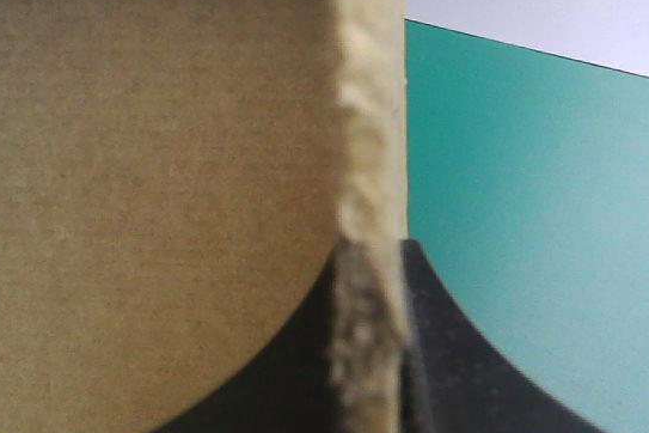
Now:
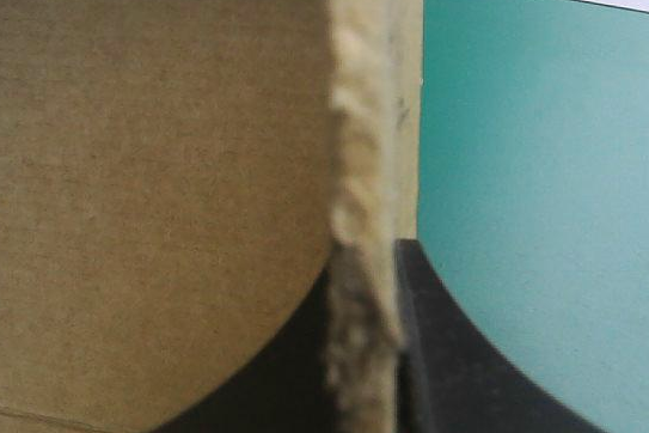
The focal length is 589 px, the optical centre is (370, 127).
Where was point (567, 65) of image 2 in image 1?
[544, 106]
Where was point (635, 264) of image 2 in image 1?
[578, 270]
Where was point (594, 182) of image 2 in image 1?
[553, 202]
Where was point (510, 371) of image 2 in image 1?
on the gripper
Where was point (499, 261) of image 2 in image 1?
[467, 260]
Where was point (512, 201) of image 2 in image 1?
[484, 213]
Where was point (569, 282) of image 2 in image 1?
[522, 281]
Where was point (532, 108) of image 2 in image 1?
[510, 139]
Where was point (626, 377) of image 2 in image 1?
[559, 358]
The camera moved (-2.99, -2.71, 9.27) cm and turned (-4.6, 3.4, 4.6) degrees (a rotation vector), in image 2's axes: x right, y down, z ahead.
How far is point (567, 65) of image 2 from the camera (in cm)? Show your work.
Same point in image 1: (544, 106)
Lens distortion: small
Corrected for the turn = (544, 106) rotated by (4.6, -3.4, -4.6) degrees = (504, 47)
Shift in x = 504 − 567 = -63 px
Pixels from centre = 504 − 370 = 134 px
Depth = (focal length × move right − pixels from centre × move ahead) ÷ shift = (589 × (-2.99) − 134 × 9.27) ÷ (-63) = (-1761.11 − 1242.18) ÷ (-63) = -3003.29 ÷ (-63) = 47.7 cm
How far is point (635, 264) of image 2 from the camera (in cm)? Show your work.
Same point in image 1: (578, 270)
Lens distortion: small
Corrected for the turn = (578, 270) rotated by (4.6, -3.4, -4.6) degrees = (545, 204)
Shift in x = 545 − 635 = -90 px
Pixels from centre = 545 − 370 = 175 px
Depth = (focal length × move right − pixels from centre × move ahead) ÷ shift = (589 × (-2.99) − 175 × 9.27) ÷ (-90) = (-1761.11 − 1622.25) ÷ (-90) = -3383.36 ÷ (-90) = 37.6 cm
